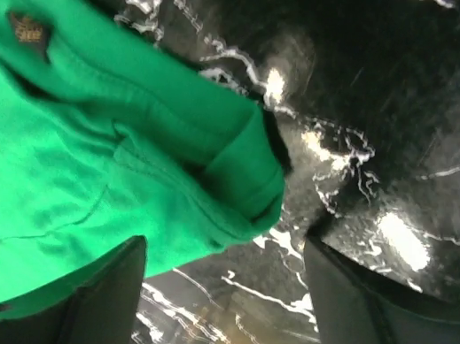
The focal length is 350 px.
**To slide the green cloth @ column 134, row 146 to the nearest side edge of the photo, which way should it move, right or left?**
Left.

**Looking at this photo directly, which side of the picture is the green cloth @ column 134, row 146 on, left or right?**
Left.

